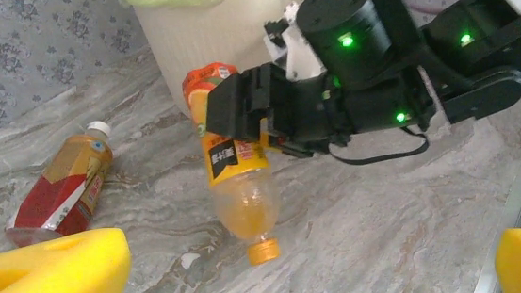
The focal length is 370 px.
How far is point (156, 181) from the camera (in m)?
0.515
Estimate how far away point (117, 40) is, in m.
0.696
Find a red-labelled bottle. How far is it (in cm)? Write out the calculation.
Location: (59, 189)
Endpoints: (43, 172), (95, 207)
Span in pixels = sqrt((95 - 43)^2 + (207 - 172)^2) = 63 px
Actual span: about 7.4 cm
Distance = focal length * actual span / span in pixels = 370 * 7.4 / 63 = 43.5 cm
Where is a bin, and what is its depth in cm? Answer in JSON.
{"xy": [231, 16], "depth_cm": 43.7}
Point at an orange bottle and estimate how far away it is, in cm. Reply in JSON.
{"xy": [240, 200], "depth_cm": 33.9}
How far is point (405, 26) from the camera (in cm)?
23.9
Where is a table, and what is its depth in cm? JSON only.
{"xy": [396, 252], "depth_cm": 44.3}
